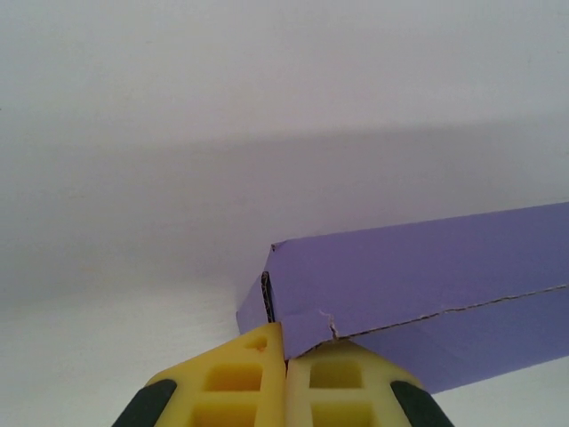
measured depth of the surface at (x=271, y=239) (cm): 19.6
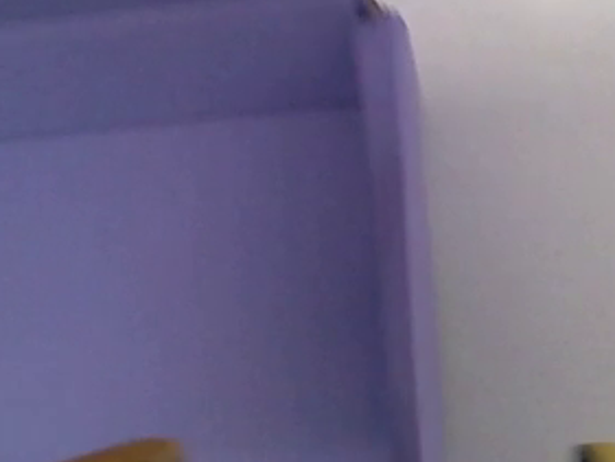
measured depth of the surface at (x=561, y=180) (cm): 16.0
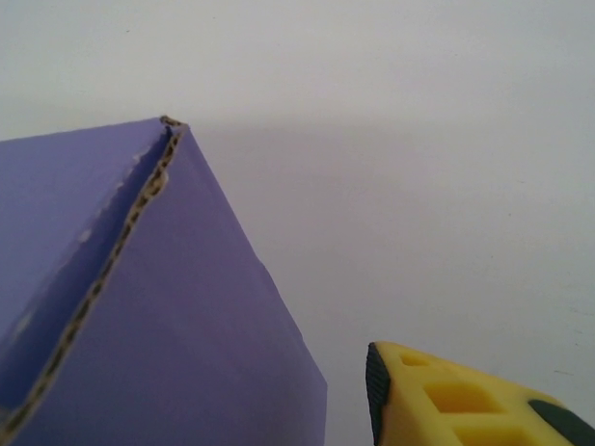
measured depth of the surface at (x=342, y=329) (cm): 20.6
